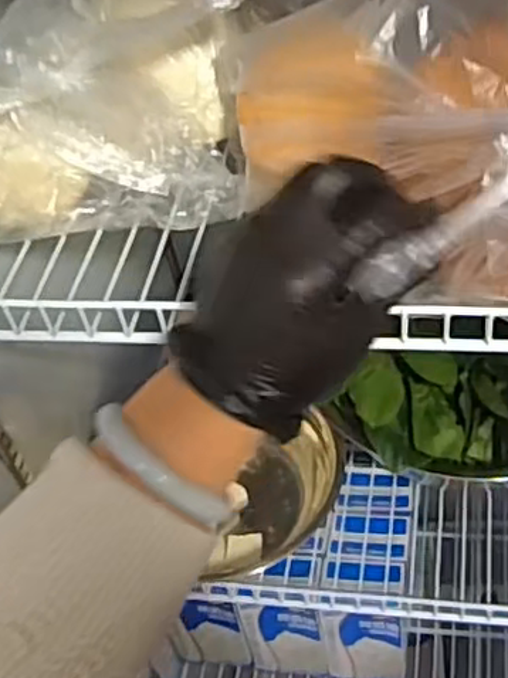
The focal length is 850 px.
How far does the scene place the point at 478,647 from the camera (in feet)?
3.280

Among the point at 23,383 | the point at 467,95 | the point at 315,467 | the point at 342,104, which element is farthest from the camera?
the point at 23,383

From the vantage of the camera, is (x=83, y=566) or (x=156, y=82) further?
(x=156, y=82)

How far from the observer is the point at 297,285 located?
353 millimetres

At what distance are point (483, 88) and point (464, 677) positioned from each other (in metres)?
0.783

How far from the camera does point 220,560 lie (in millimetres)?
738

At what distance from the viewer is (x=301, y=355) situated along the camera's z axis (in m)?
0.371

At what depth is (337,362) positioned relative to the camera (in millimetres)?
385

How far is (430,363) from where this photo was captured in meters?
0.693

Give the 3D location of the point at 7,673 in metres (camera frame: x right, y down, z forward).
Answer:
(-0.103, 0.140, 0.356)

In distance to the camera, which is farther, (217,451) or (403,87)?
(403,87)

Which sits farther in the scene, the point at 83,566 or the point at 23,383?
the point at 23,383

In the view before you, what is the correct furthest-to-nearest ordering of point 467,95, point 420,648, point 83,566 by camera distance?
point 420,648, point 467,95, point 83,566

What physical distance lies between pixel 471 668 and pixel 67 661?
0.757 metres

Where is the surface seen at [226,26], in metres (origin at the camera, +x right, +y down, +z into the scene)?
(-0.016, -0.196, 0.555)

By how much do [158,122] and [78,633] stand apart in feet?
1.062

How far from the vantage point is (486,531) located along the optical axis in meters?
1.111

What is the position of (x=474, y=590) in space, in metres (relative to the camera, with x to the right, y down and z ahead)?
(0.289, 0.330, 1.076)

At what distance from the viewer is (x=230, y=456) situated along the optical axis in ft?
1.291

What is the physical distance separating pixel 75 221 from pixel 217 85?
0.125 meters

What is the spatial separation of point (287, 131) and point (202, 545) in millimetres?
233

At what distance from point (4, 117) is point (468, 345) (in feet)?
0.977

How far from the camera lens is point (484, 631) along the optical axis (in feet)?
3.323
